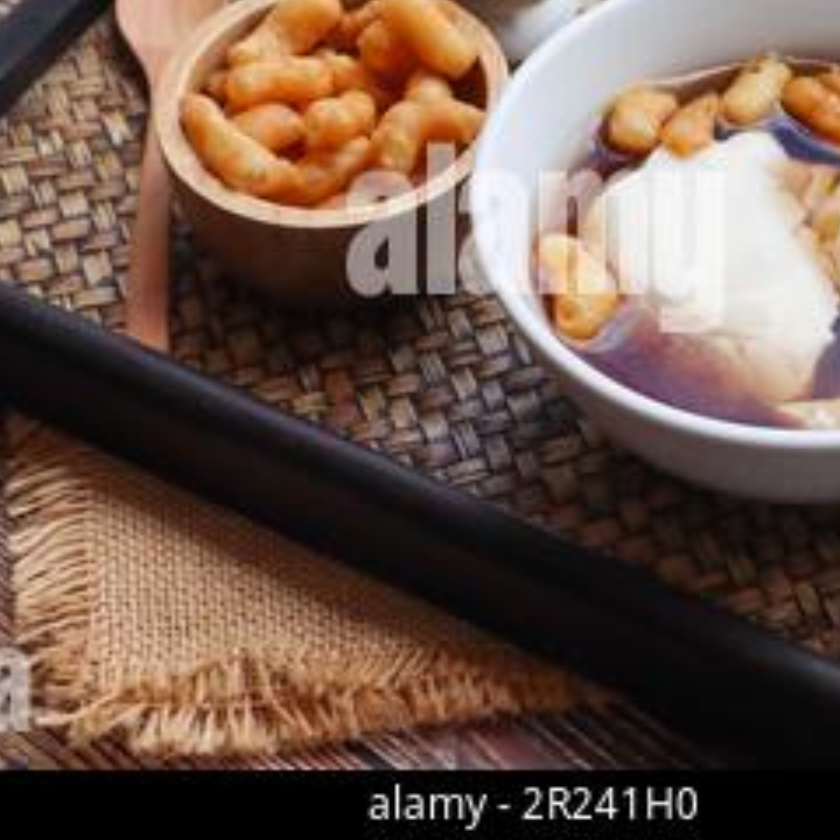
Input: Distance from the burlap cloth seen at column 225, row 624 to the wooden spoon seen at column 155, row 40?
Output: 15.9 cm
